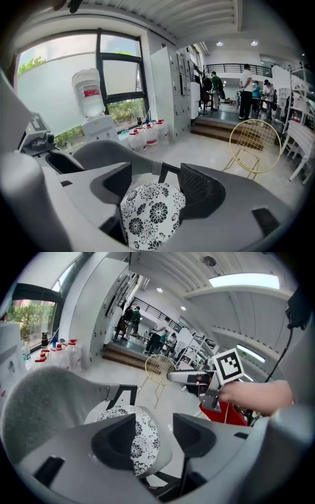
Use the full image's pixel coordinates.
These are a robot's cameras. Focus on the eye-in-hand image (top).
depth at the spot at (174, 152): 4.2 ft
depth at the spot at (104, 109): 2.3 ft
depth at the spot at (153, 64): 3.9 ft
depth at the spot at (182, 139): 5.3 ft
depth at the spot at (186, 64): 4.4 ft
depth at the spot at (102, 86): 3.3 ft
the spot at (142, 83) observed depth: 4.9 ft
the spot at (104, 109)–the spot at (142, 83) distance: 3.7 ft
